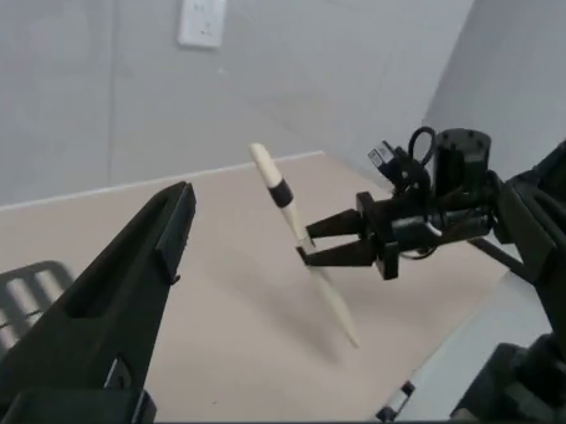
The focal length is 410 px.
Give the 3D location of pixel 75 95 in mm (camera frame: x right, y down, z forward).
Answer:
(-299, -169, 620)

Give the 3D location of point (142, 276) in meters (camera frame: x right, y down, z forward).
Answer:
(-0.031, 0.015, 0.094)

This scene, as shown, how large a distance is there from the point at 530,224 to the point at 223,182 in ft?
2.519

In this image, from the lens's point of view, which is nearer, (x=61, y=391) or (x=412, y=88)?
(x=61, y=391)

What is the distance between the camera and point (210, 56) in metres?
0.738

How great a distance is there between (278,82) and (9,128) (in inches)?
19.64

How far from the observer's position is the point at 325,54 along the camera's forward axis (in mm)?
943

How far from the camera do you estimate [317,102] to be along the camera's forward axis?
3.352 ft

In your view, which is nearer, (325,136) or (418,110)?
(325,136)

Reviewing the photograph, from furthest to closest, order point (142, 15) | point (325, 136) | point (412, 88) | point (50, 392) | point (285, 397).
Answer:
point (412, 88) → point (325, 136) → point (142, 15) → point (285, 397) → point (50, 392)

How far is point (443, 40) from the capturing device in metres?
1.296

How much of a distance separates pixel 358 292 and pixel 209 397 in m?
0.312

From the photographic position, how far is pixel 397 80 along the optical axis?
1.233m

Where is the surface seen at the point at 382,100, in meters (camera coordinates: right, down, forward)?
(0.308, -0.344, 1.239)

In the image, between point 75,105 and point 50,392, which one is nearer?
point 50,392

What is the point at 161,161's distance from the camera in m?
0.789

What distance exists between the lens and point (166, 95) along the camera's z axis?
0.719 m

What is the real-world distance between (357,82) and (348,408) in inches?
33.73

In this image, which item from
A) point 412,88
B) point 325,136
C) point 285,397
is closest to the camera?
point 285,397

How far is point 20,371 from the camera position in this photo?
2.80 inches

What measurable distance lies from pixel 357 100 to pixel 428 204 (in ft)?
2.553

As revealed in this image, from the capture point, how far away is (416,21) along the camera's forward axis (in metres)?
1.129

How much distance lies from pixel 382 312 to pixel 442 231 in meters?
0.268
